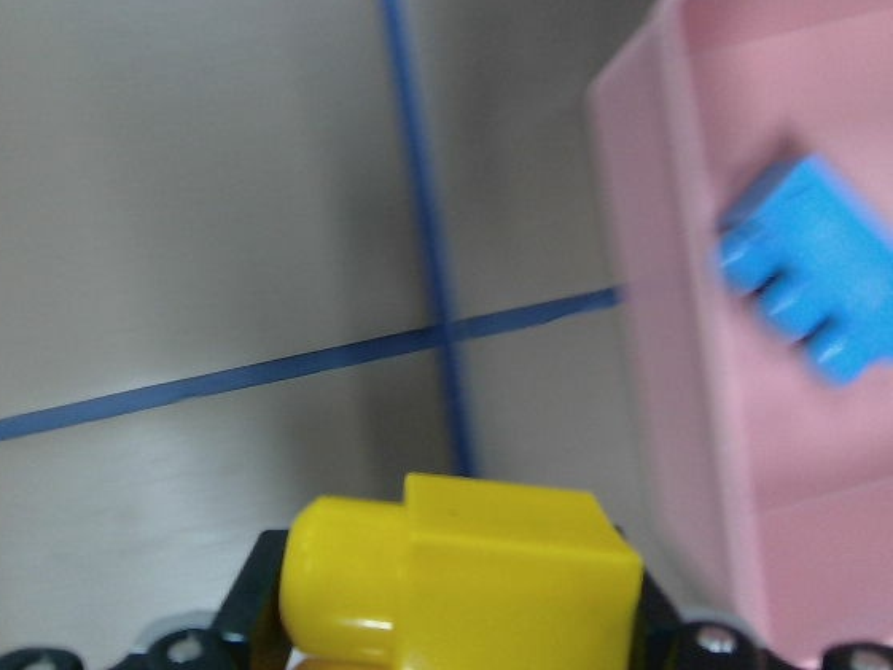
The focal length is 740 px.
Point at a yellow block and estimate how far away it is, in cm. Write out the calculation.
Location: (476, 575)
Edges: (285, 559), (637, 595)
Size in the image = √((637 − 285)² + (595 − 559)²) = 354 px
Real size ≈ 5.7 cm
Depth = focal length × real size ÷ size in the image = 740 × 5.7 ÷ 354 = 11.9 cm
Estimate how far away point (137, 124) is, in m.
0.339
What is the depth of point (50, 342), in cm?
34.1
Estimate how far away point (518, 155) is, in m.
0.347
